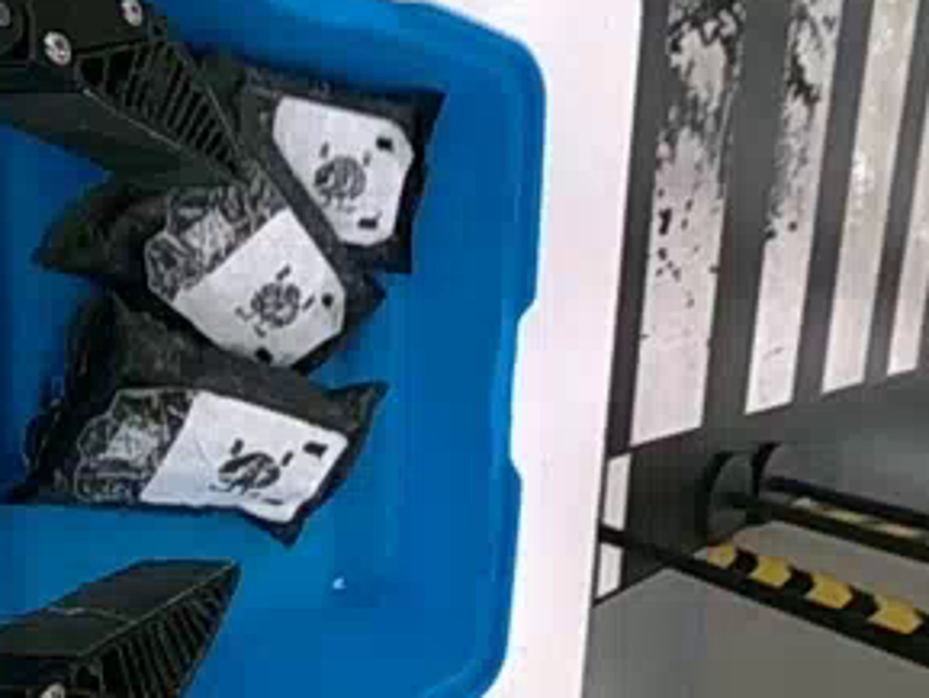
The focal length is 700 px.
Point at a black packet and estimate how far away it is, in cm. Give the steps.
Location: (184, 426)
Edges: (63, 398), (335, 486)
Apparent size = √((335 - 63)² + (486 - 398)²) = 286 px
Actual size ≈ 10.9 cm
Distance = focal length × actual size / apparent size = 700 × 10.9 / 286 = 26.7 cm
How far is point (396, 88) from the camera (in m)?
0.32
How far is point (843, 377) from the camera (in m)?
3.17
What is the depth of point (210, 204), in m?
0.24
